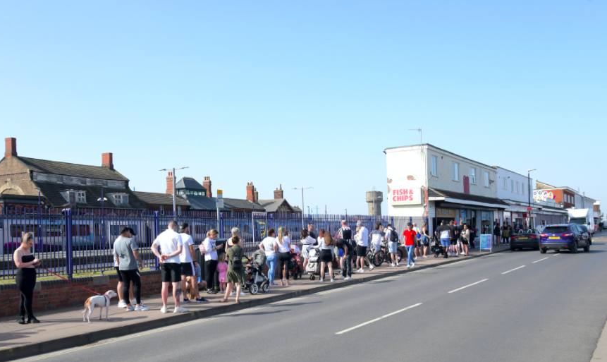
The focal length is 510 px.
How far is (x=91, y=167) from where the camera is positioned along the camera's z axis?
197 feet

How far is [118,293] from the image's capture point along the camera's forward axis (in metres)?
11.1

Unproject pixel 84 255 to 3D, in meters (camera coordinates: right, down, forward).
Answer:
(-5.15, 1.76, 12.08)

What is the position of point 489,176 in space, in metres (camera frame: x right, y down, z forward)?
(16.46, -0.37, 45.18)

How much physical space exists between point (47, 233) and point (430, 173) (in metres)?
26.2

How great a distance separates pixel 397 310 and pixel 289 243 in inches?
264

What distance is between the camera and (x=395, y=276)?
18741mm

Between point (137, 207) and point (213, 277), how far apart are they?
48.5 m

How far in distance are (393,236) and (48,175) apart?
142ft

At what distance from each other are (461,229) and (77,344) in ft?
85.1

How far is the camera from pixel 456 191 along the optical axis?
38.1 meters

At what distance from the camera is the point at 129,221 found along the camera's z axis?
44.3 ft

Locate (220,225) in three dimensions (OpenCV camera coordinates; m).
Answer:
(-2.58, 1.38, 15.95)

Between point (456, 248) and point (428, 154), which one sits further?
point (428, 154)

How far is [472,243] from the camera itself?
35.5m

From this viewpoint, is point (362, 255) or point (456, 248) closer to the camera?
point (362, 255)

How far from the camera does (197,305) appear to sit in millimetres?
11589

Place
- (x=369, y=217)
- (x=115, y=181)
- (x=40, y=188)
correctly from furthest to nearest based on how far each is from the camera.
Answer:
(x=115, y=181) → (x=40, y=188) → (x=369, y=217)

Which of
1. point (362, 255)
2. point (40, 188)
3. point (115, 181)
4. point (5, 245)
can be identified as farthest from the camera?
point (115, 181)

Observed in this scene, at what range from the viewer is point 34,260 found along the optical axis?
9616 mm

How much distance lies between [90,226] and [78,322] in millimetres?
3423

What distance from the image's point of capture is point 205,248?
12758 mm

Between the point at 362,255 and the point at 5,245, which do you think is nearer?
the point at 5,245
